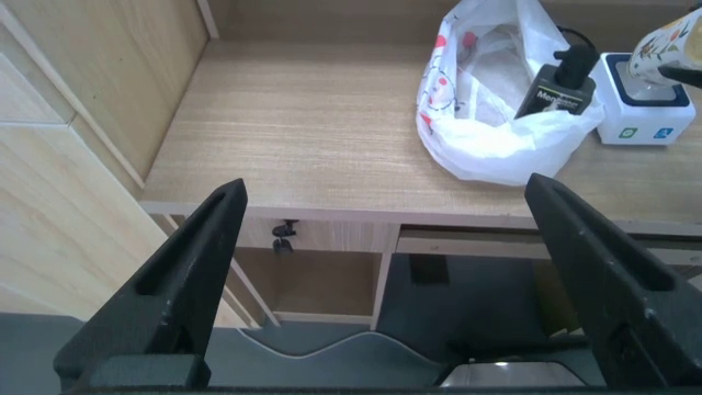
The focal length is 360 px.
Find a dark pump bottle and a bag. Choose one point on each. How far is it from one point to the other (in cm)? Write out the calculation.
Dark pump bottle: pixel (562, 89), depth ~ 40.6 cm
Bag: pixel (500, 38), depth ~ 58.9 cm
Offset in the image plane ~ 14.2 cm
Depth offset = 58.9 - 40.6 = 18.3 cm
Distance = sqrt(offset in the image plane**2 + depth offset**2) = sqrt(14.2**2 + 18.3**2) = 23.2 cm
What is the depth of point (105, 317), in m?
0.074
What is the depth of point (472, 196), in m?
0.441
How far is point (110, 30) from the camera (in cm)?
38.0
